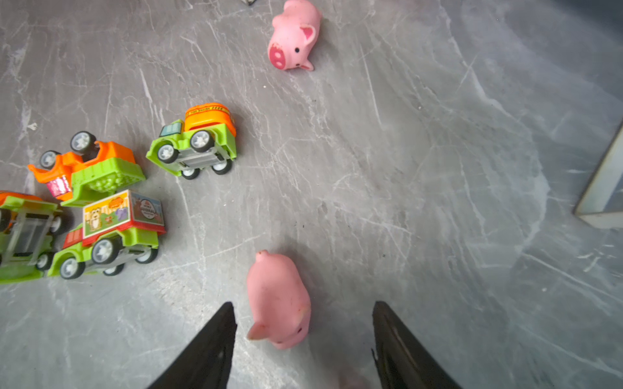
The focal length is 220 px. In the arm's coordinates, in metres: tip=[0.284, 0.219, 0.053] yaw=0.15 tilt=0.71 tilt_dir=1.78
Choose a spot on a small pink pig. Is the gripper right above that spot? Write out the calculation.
Small pink pig: pixel (280, 301)
Going straight down, the gripper lands at: (307, 303)
Error right in the image ≈ -0.014 m
Error up in the image ≈ 0.001 m
Image right, in the arm's axes = (cos(yaw), sin(yaw)) = (cos(0.15), sin(0.15)) = (0.989, 0.149)
Image up, in the arm's axes = (-sin(yaw), cos(yaw)) = (-0.149, 0.989)
Move = error right × image right + error up × image up = -0.014 × (0.989, 0.149) + 0.001 × (-0.149, 0.989) = (-0.014, -0.001) m
Target = tip + move = (0.284, 0.219) + (-0.014, -0.001) = (0.270, 0.218) m
Length of the move = √((-0.014)² + (-0.001)²) = 0.014 m
Lined up (within 0.02 m)? 0.014 < 0.02, so yes
